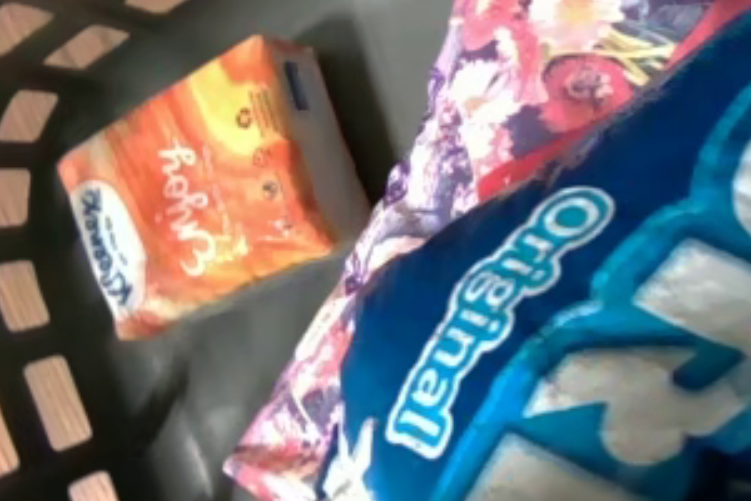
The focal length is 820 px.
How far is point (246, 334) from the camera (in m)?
0.228
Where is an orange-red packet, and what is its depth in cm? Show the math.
Pixel: (214, 186)
Edge pixels: (167, 91), (255, 280)
Span in pixels = √((255 - 167)² + (280 - 91)²) = 208 px
Real span ≈ 5.0 cm
Distance = focal length × real span / span in pixels = 820 × 5.0 / 208 = 19.7 cm
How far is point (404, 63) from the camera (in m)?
0.196
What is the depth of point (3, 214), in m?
0.225
